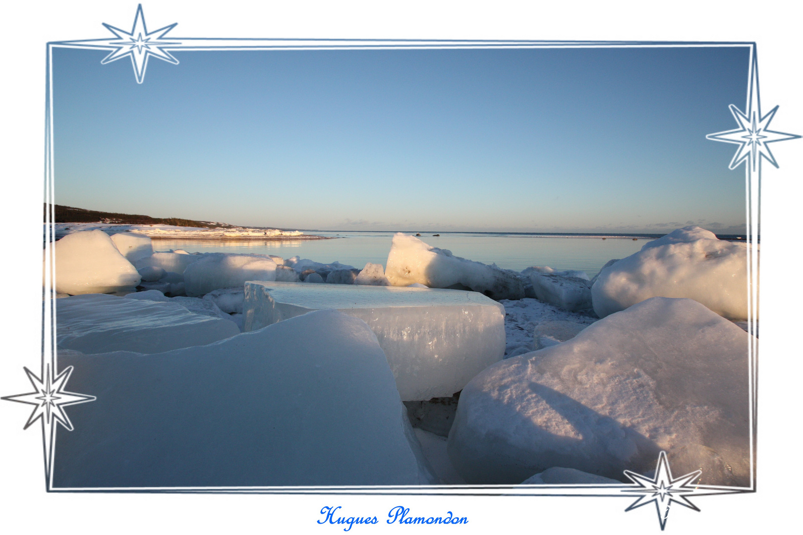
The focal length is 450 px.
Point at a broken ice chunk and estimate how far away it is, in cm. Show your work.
Position in the image: (401, 327)
Endpoints: (247, 291), (502, 351)
Size in pixels = √((502 - 247)² + (351 - 291)²) = 262 px
Physical size ≈ 115.0 cm
Depth = focal length · physical size / size in pixels = 450 · 115.0 / 262 = 197.5 cm
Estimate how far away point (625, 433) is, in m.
1.267
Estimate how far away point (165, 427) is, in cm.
108.9
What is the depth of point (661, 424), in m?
1.268
